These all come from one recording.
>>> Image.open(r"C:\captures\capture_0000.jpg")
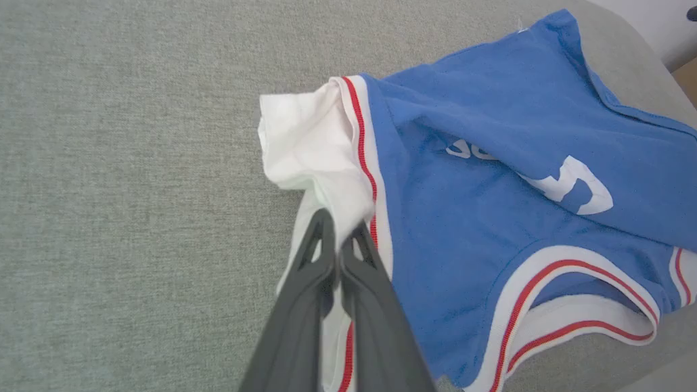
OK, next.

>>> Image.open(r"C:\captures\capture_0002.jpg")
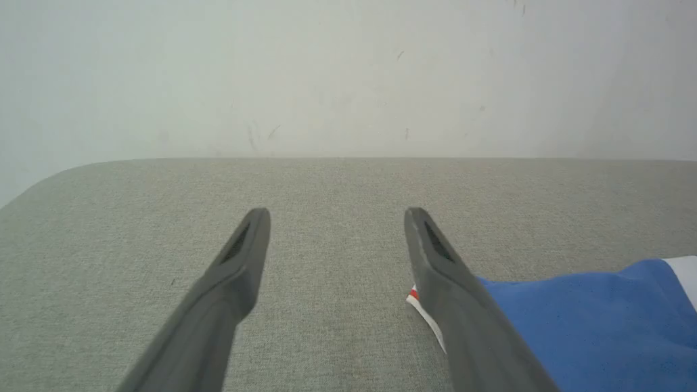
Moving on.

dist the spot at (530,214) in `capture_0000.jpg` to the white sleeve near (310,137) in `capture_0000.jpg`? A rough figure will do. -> It comes to 17 centimetres.
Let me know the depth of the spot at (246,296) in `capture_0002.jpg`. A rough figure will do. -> Approximately 8 centimetres.
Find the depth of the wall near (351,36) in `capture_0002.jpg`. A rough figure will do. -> About 48 centimetres from the camera.
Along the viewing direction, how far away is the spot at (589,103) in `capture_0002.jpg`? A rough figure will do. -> Maybe 56 centimetres.
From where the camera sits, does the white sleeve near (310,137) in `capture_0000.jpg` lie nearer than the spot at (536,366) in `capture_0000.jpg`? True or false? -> True
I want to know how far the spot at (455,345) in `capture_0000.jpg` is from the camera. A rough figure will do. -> Depth: 18 centimetres.
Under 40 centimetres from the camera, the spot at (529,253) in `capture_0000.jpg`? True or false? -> True
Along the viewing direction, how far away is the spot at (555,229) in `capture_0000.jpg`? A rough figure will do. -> The spot at (555,229) in `capture_0000.jpg` sits about 23 centimetres away.
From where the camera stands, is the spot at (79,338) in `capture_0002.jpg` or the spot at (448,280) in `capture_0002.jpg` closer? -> The spot at (448,280) in `capture_0002.jpg` is in front.
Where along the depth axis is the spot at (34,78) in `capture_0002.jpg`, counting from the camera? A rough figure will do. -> 48 centimetres from the camera.
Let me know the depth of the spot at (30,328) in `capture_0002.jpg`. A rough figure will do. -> It's roughly 21 centimetres from the lens.
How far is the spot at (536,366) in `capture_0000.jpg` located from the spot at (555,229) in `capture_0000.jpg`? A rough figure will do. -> roughly 9 centimetres
